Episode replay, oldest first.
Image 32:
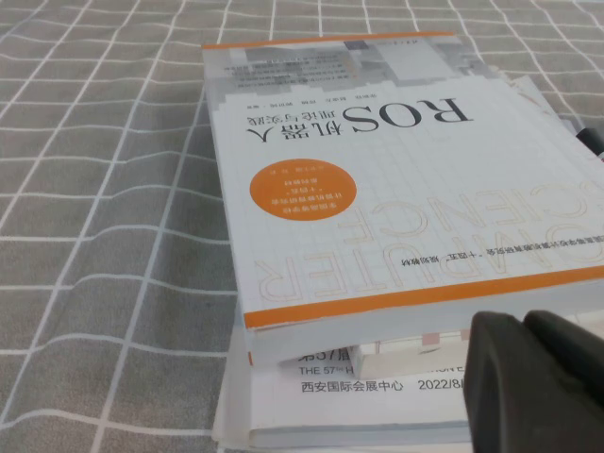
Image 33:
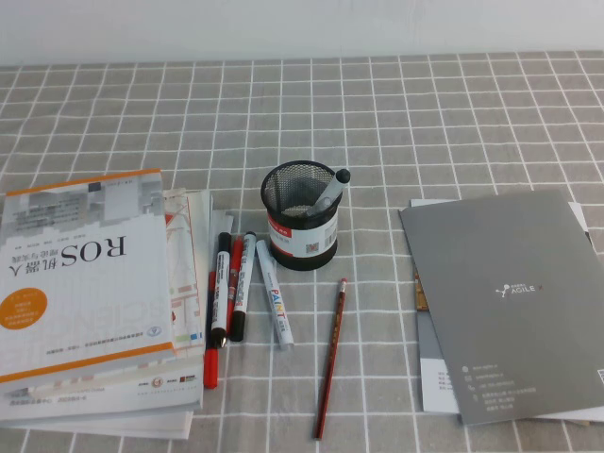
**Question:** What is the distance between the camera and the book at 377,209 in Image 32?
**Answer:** Approximately 26.7 cm

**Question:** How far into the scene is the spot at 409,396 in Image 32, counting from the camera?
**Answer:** Approximately 23.4 cm

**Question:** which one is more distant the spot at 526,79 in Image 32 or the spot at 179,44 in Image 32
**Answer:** The spot at 179,44 in Image 32

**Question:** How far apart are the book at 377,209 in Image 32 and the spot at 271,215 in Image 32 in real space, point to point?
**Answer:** Approximately 5.0 cm

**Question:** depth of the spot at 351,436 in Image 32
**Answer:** Approximately 22.6 cm

